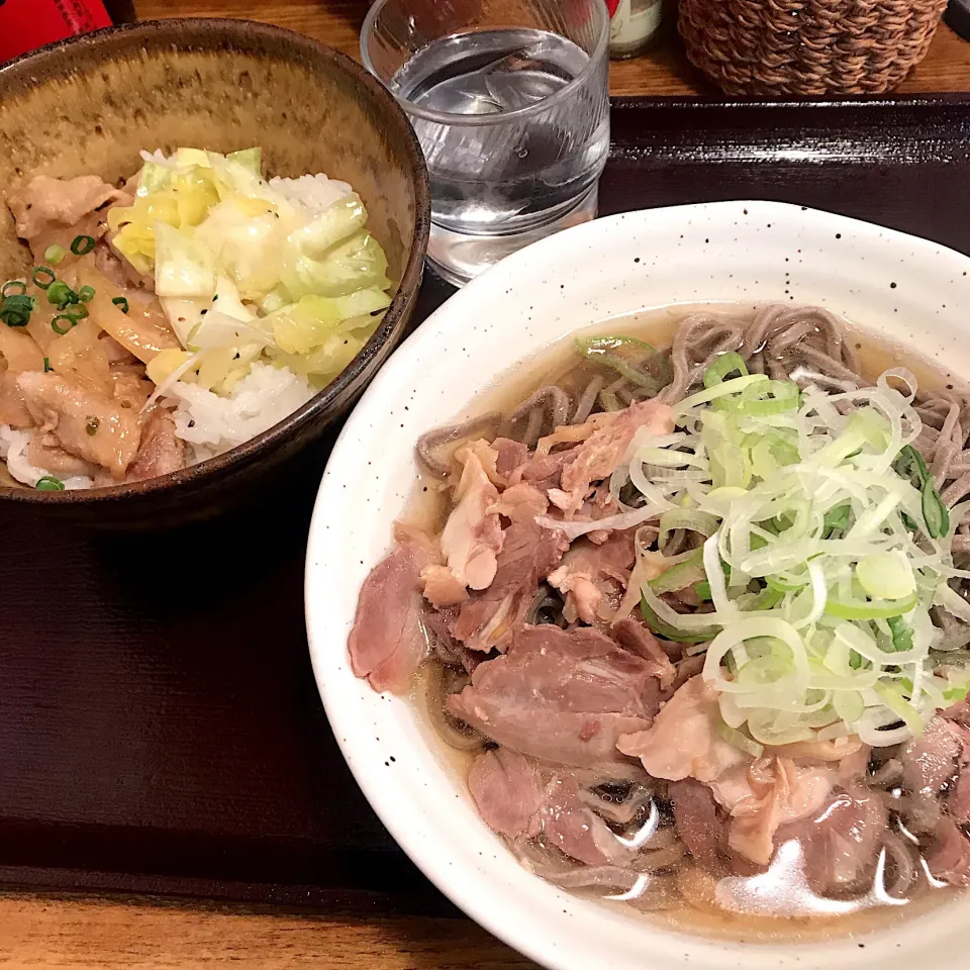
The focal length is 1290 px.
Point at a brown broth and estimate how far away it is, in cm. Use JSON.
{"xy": [574, 379], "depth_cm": 35.8}
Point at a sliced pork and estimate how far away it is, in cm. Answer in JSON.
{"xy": [560, 696], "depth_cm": 30.4}
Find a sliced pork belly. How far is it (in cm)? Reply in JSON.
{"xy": [81, 420], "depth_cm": 32.6}
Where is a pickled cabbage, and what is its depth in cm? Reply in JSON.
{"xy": [252, 269], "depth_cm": 35.4}
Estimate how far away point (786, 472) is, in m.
0.300
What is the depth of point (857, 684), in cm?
28.6
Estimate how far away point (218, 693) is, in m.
0.337
